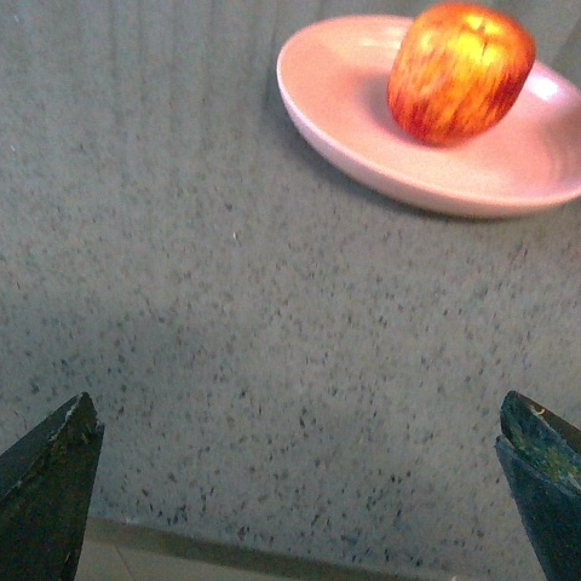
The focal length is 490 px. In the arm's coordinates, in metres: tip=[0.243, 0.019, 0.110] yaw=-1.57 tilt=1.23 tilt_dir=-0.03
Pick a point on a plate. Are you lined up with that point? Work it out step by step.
Plate: pixel (550, 151)
Where the gripper would land, going straight down: (247, 503)
Gap right in the image ≈ 0.178 m
Gap up in the image ≈ 0.207 m
Image right, in the arm's axes = (cos(yaw), sin(yaw)) = (cos(-1.57), sin(-1.57)) = (0.001, -1.000)
Image up, in the arm's axes = (-sin(yaw), cos(yaw)) = (1.000, 0.001)
Move = gap right * image right + gap up * image up = 0.178 * (0.001, -1.000) + 0.207 * (1.000, 0.001) = (0.207, -0.178) m
New position = tip + move = (0.243, 0.019) + (0.207, -0.178) = (0.450, -0.159) m
Distance to move = sqrt(0.207^2 + (-0.178)^2) = 0.273 m
Lined up (within 0.02 m)? 0.273 >= 0.02, so no
